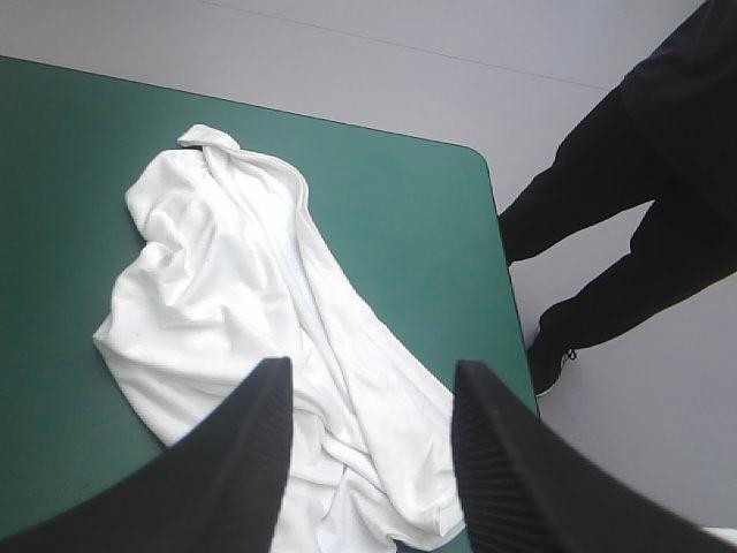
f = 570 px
Is the separation between the surface at (194, 531) and the camera under 0.09 meters? Answer yes or no.

yes

Does the surface at (212, 431) appear closer to the camera than the surface at (158, 257) in this picture? Answer yes or no.

yes

Find the depth of the surface at (154, 292).

about 0.487 meters

camera to the surface at (251, 172) distance pls

about 0.634 meters

How much distance separates the camera from the surface at (128, 330)?

about 0.494 meters

depth of the surface at (21, 213)

about 0.554 meters

